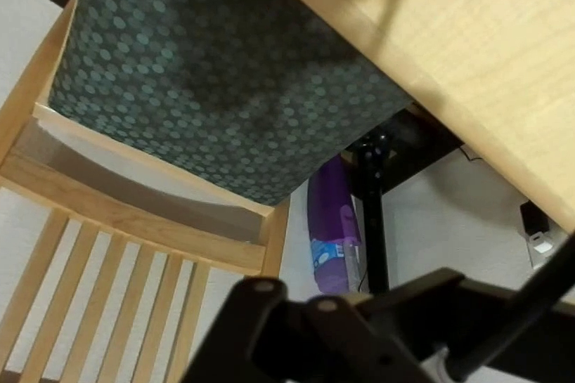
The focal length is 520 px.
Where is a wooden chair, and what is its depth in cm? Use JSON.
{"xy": [121, 246], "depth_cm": 81.2}
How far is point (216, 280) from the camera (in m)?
0.923
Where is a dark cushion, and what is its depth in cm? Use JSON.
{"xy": [213, 76], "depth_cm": 68.9}
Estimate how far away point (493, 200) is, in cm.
107.9
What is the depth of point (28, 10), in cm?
92.6
